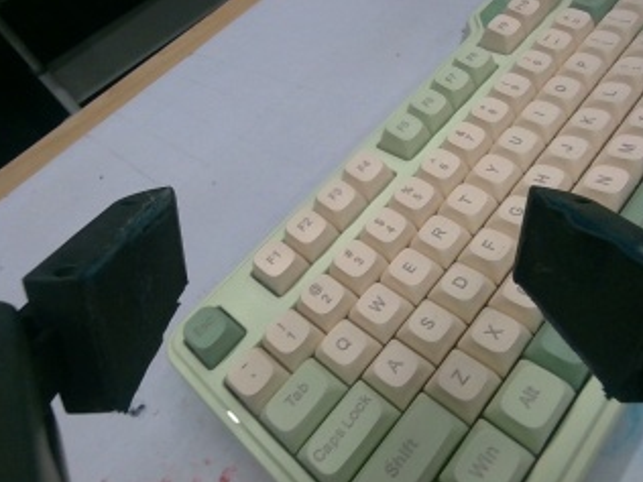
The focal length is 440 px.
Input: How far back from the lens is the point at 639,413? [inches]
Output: 5.5 inches.
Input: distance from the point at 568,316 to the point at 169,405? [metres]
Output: Best guess: 0.170 metres.
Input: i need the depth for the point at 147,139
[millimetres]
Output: The camera is 342 millimetres from the point at 147,139.
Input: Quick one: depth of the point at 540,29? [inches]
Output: Roughly 8.9 inches from the viewpoint.
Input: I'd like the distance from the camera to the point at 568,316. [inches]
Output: Its depth is about 3.3 inches.
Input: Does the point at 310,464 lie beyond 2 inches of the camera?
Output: yes
